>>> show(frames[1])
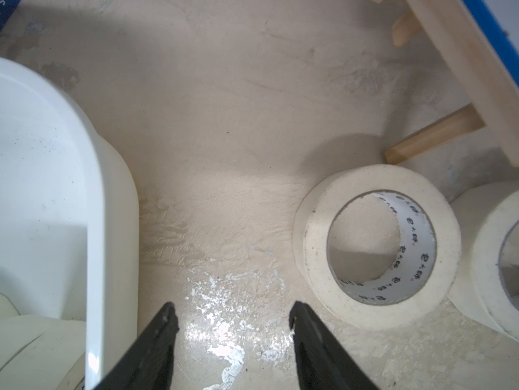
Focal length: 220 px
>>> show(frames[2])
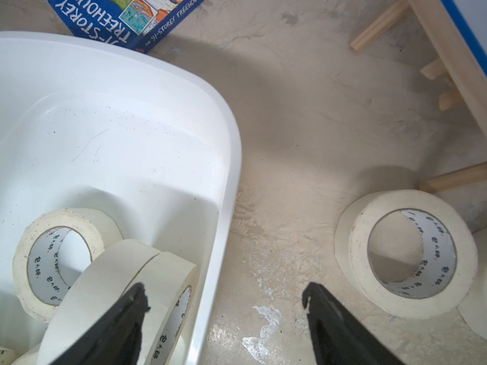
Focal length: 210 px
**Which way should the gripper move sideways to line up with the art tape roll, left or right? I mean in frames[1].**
right

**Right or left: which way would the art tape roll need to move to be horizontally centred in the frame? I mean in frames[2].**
left

